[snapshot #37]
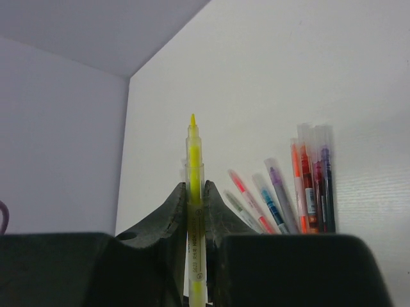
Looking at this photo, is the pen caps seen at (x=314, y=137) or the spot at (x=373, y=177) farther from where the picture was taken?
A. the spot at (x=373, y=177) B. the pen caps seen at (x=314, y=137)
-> B
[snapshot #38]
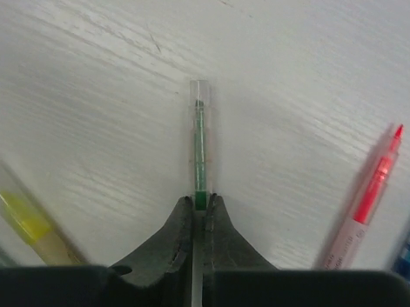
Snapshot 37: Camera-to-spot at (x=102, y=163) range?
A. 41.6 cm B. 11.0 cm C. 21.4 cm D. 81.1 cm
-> D
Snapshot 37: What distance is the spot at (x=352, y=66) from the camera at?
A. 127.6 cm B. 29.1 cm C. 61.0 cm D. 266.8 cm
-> B
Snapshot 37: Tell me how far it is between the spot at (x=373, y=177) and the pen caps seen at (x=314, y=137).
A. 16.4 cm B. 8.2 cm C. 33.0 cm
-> B
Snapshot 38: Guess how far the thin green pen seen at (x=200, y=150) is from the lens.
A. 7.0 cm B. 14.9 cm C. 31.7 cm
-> B
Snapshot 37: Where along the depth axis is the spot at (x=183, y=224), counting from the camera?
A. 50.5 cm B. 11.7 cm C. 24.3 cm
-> B
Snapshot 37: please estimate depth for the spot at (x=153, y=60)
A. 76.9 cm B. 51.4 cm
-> A
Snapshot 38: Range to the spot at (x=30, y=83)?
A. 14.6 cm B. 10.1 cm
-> A
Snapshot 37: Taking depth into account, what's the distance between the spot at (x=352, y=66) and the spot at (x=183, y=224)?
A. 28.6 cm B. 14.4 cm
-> A
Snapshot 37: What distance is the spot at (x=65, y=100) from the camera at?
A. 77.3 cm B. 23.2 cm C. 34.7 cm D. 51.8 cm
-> A
